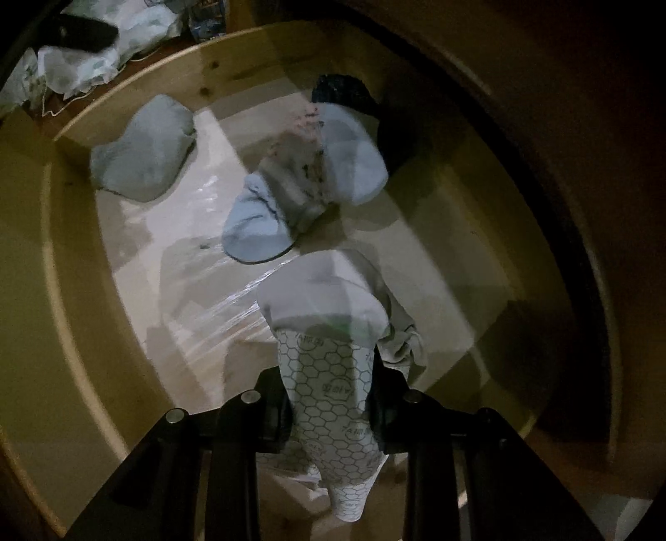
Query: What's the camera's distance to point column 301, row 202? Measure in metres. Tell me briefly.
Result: Point column 301, row 202 appears at a camera distance of 0.158 metres.
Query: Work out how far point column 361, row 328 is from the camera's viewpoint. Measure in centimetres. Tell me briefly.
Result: Point column 361, row 328 has a depth from the camera of 9.4 centimetres.
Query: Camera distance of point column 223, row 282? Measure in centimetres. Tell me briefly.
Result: In this image, the depth of point column 223, row 282 is roughly 16.1 centimetres.
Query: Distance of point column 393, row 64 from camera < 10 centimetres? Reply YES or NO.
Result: NO
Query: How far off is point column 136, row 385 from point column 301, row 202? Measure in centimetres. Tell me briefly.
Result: Point column 301, row 202 and point column 136, row 385 are 15.6 centimetres apart.
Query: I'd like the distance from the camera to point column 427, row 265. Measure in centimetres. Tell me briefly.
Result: The distance between the lens and point column 427, row 265 is 19.1 centimetres.
